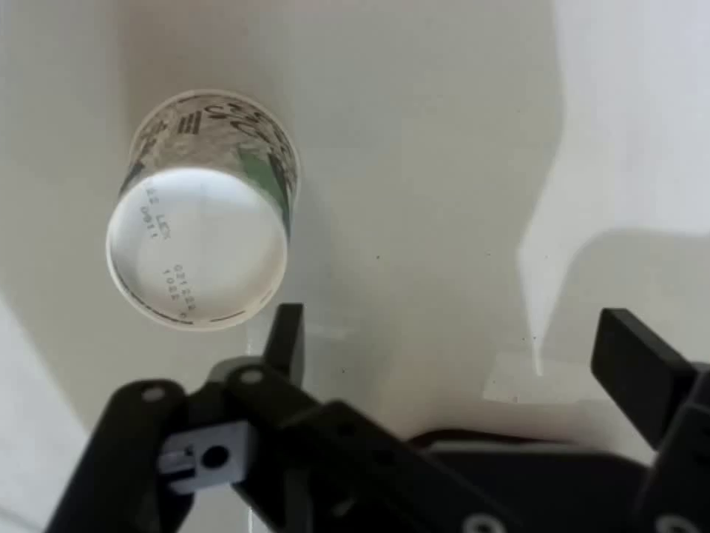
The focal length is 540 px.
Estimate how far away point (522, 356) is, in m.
0.367
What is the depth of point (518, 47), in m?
0.290
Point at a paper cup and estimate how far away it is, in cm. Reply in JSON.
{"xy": [199, 223], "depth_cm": 17.4}
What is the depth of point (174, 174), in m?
0.165
